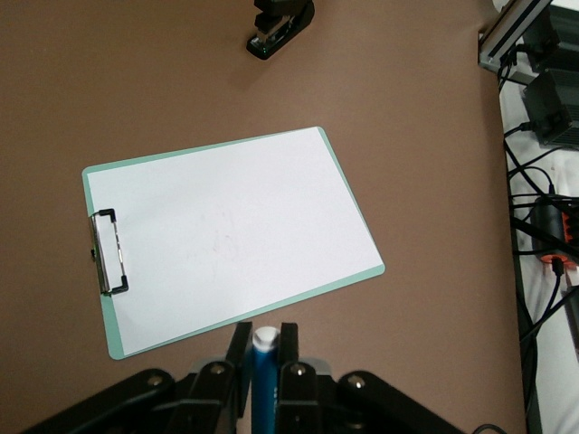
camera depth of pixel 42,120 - 16.6 inches.
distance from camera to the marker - 6.1 inches.
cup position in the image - Not in view.
